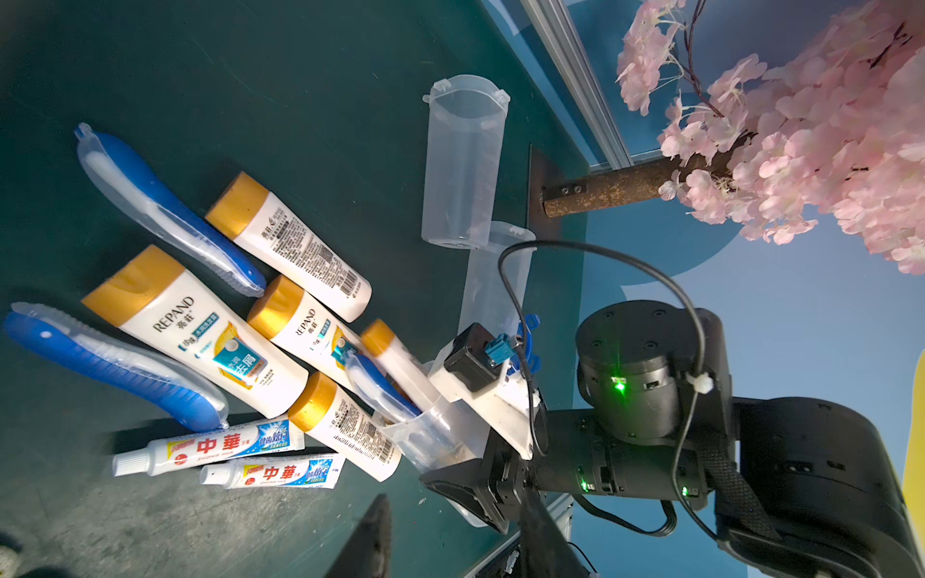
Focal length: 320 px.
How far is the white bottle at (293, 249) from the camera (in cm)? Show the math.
True size ≈ 3.5 cm
Opposite edges: (278, 270), (310, 229)
Size in the image = √((310 - 278)² + (270 - 229)²) = 52 px
Depth = focal length · true size / size in the image = 320 · 3.5 / 52 = 21.5 cm
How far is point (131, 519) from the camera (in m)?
0.189
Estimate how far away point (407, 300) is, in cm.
34.1
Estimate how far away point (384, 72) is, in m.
0.301
